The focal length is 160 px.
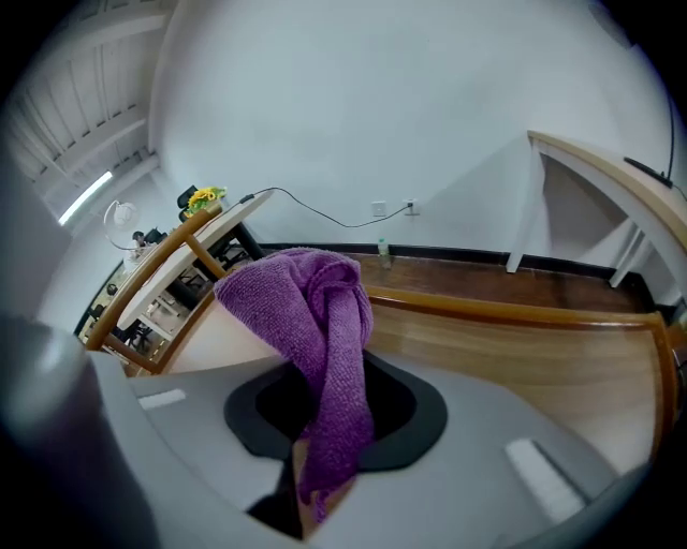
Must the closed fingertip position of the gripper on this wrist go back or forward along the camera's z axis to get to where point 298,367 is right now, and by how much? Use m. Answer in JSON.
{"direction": "back", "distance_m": 0.033}

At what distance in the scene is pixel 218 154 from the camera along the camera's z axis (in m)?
1.161

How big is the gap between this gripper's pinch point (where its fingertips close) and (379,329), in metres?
0.041

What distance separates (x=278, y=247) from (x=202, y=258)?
159.0 cm

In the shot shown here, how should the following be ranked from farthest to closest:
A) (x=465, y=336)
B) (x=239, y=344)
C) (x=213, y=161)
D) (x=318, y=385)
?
(x=213, y=161) > (x=239, y=344) > (x=465, y=336) > (x=318, y=385)

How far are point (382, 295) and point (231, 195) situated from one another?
7.115 feet

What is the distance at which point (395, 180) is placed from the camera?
2.440 feet

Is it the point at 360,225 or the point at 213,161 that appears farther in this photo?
the point at 213,161

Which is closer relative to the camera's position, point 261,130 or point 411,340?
point 411,340

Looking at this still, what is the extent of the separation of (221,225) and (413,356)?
48.0cm

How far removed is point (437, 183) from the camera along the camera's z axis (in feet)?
2.130

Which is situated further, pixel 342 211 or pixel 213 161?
pixel 213 161

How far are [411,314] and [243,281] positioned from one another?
0.403 feet

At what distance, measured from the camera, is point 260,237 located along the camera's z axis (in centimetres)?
195.0

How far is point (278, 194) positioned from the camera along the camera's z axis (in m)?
1.219

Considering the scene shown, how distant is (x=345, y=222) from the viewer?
1111 mm

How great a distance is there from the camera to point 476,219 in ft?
2.148

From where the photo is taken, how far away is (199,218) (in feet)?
0.728

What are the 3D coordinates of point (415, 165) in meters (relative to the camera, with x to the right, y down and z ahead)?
(0.334, -0.482, 0.641)

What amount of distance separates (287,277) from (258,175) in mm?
1501

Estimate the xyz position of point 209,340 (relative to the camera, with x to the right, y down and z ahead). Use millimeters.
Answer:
(-192, 103, 178)

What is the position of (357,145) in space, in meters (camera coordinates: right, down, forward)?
(0.068, -0.622, 0.694)

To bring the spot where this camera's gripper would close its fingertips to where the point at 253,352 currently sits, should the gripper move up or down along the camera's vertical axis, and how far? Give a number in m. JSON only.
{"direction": "down", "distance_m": 0.037}

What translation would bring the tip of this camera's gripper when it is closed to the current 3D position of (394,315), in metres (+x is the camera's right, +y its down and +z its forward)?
(0.049, -0.013, 0.023)

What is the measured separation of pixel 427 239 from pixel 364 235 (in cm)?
42.3

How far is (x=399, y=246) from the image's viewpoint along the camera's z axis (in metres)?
1.013

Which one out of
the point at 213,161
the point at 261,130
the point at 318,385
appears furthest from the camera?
the point at 213,161
